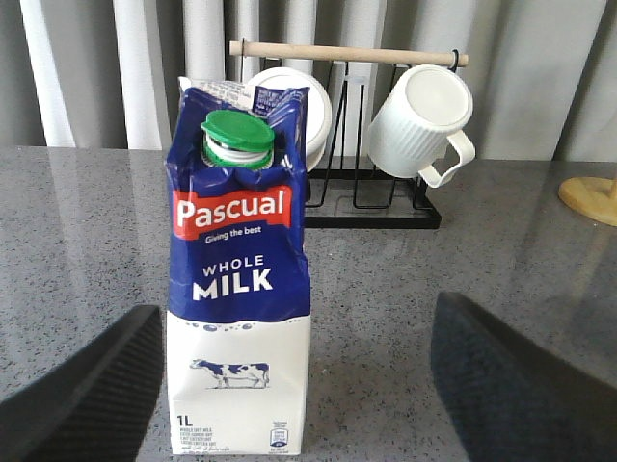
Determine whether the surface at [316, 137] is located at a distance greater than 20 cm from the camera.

yes

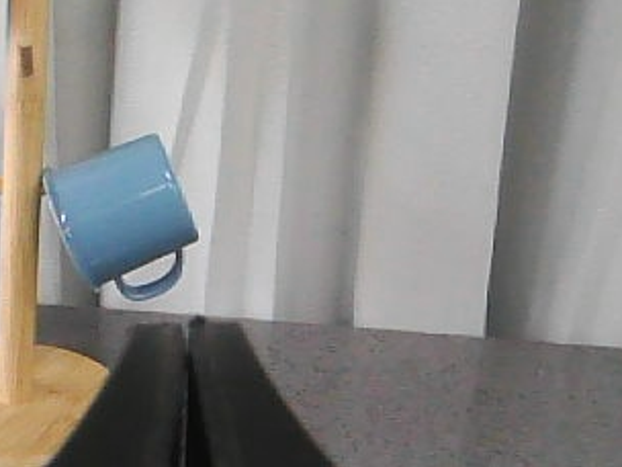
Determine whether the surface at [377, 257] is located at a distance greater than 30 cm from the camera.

yes

